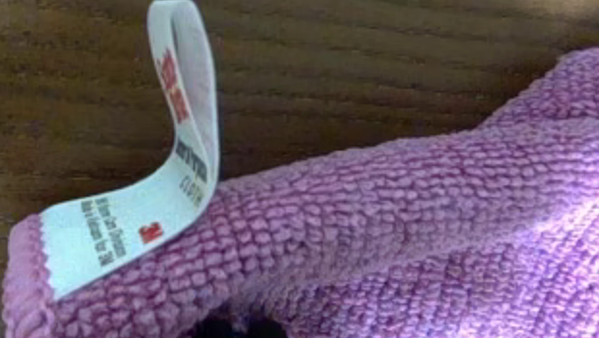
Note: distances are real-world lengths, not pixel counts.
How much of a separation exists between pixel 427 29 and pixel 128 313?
0.062m

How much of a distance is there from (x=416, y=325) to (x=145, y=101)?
0.172 ft

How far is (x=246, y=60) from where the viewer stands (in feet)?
0.293

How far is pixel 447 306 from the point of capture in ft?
0.328

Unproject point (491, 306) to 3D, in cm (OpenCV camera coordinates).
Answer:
(3.0, 2.1, 10.3)

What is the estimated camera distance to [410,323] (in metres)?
0.098

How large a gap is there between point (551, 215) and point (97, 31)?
0.071m

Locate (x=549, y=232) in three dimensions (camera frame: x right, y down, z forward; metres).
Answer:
(0.039, 0.010, 0.104)

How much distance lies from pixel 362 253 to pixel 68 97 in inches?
1.76

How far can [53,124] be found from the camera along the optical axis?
0.080 metres

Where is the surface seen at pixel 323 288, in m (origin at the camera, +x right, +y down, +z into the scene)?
(0.003, 0.017, 0.092)

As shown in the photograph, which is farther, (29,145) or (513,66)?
(513,66)

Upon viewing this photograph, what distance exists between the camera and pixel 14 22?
2.95 inches

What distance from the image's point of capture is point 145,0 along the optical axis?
0.265 ft

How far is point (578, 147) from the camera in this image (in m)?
0.099

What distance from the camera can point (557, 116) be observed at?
109 mm

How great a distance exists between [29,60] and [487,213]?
66 millimetres

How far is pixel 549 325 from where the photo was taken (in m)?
0.108

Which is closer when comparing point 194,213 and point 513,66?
point 194,213

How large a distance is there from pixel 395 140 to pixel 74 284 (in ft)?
0.181
